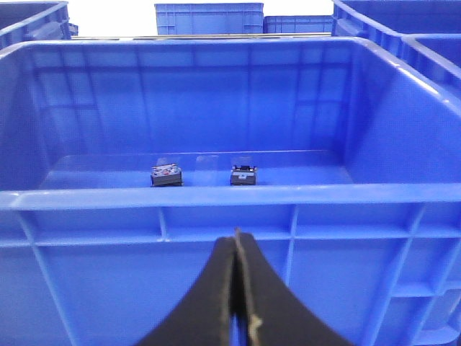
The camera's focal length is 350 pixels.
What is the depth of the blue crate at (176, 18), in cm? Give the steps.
Actual size ≈ 32.7 cm
Edge pixels: (156, 19), (262, 18)
Apparent size = √((262 - 156)² + (19 - 18)²) = 106 px
Distance = focal length · actual size / apparent size = 350 · 32.7 / 106 = 108.0 cm
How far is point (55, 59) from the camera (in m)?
0.417
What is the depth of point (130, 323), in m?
0.226
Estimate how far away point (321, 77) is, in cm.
43.3
